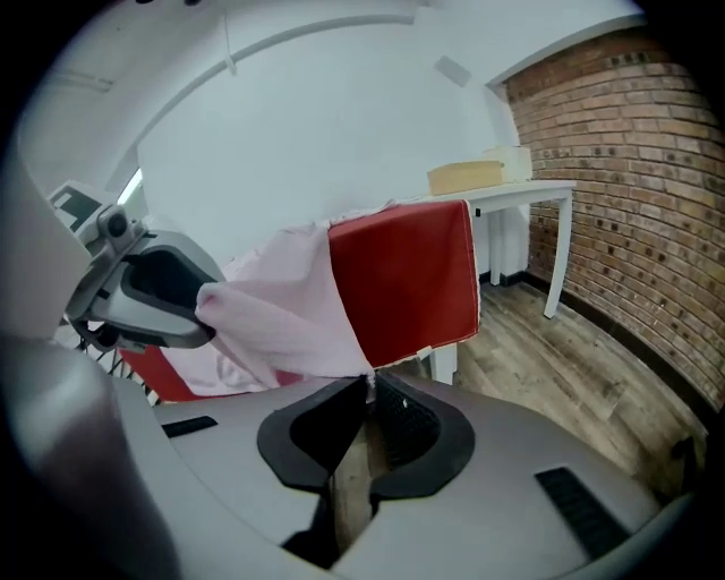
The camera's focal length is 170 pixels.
**how far away is the point at (x=461, y=141) from the camera in this shot
Use inches. Digits only.**
30.9

**how far away is the point at (x=419, y=185) from the camera in this shot
Use inches. Digits only.**
35.0

**how far away is the point at (x=349, y=131) from the camera in this shot
Use inches. Digits only.**
29.1

